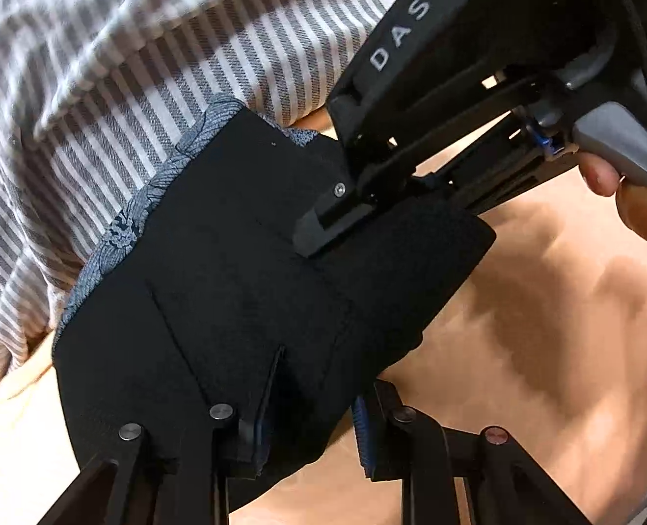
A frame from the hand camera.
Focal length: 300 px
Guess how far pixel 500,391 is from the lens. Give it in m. 0.120 meters
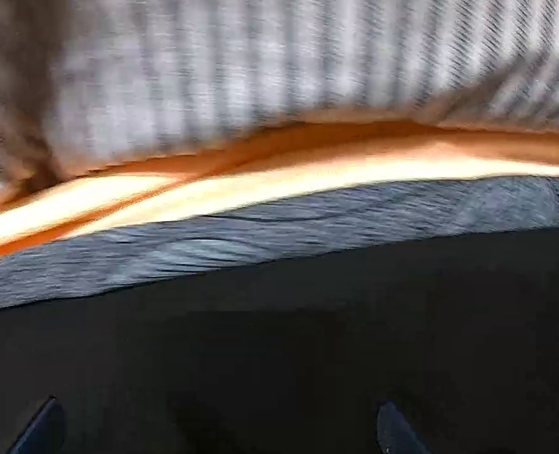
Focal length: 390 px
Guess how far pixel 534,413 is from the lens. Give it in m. 0.133 meters
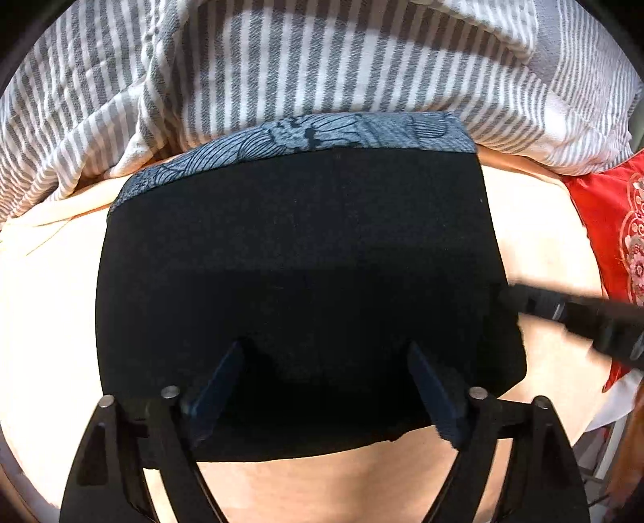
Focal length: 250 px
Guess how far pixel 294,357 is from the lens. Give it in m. 0.120 meters
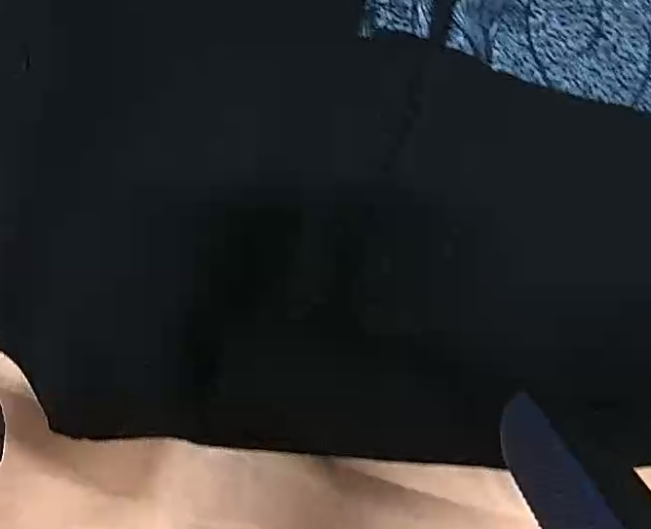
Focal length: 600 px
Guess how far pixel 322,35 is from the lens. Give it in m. 0.199 meters
